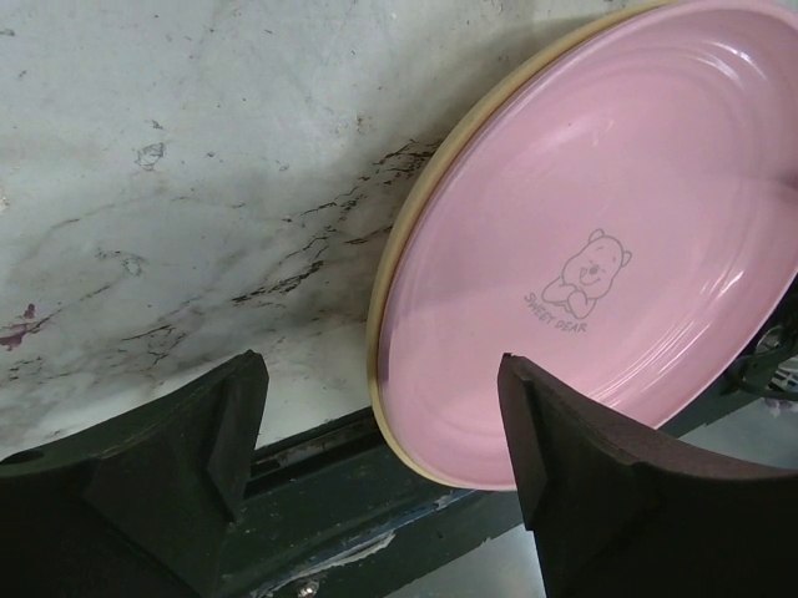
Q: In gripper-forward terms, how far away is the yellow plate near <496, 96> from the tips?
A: 1.6 in
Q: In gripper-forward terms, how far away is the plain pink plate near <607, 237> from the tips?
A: 2.6 in
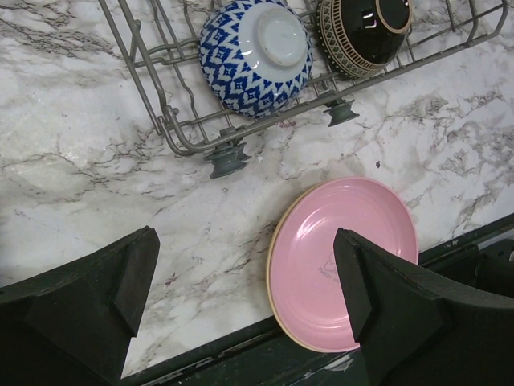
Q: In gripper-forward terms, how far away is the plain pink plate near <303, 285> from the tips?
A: 2.8 in
